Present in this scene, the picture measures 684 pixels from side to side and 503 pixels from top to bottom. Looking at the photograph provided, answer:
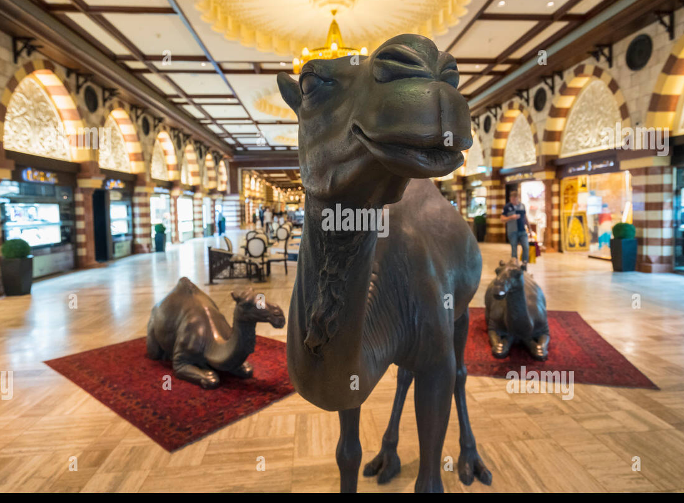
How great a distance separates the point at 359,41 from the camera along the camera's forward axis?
11.9 meters

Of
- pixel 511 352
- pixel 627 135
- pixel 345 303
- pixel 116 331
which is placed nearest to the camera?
pixel 345 303

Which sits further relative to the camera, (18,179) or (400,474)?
(18,179)

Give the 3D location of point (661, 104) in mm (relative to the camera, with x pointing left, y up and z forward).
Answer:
(-7723, 3571, 10567)

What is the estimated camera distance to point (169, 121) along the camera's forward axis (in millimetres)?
21323

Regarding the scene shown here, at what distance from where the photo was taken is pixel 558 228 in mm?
16411

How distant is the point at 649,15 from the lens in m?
9.97

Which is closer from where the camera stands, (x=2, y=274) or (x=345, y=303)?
(x=345, y=303)

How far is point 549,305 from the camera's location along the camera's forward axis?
25.1 feet

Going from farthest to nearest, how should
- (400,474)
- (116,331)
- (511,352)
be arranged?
(116,331) → (511,352) → (400,474)

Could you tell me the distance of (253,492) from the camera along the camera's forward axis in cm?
270

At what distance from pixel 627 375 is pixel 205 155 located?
2978 centimetres

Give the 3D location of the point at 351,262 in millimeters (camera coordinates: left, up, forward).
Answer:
(-25, -27, 1138)

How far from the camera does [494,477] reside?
9.07 feet

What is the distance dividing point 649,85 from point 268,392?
11.9 m

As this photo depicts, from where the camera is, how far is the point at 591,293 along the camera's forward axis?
8.67 metres

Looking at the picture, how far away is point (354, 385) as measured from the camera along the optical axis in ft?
4.57

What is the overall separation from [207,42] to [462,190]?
15.9m

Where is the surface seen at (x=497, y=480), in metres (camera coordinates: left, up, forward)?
(-0.96, -1.42, 2.73)

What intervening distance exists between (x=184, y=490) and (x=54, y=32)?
11602mm

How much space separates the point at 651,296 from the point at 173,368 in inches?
330

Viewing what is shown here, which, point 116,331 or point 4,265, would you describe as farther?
point 4,265

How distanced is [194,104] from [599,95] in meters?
15.7
